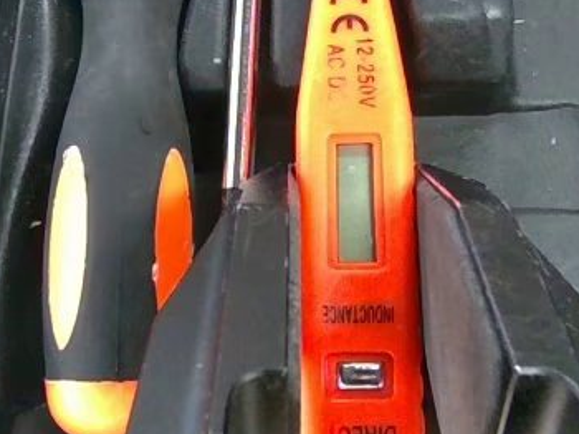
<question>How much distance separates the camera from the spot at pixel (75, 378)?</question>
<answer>It's roughly 9.8 cm from the lens.</answer>
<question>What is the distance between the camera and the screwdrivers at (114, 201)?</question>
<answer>That's 10.1 cm.</answer>
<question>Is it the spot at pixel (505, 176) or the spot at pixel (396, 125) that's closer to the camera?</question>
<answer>That's the spot at pixel (396, 125).</answer>
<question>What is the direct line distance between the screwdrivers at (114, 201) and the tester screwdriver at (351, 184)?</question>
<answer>That's roughly 3.7 cm.</answer>
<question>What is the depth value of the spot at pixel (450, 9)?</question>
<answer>Its depth is about 10.0 cm.</answer>
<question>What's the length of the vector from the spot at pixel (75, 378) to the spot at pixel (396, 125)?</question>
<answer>Looks like 5.9 cm.</answer>
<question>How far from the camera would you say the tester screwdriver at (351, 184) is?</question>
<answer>Close to 9.2 cm.</answer>
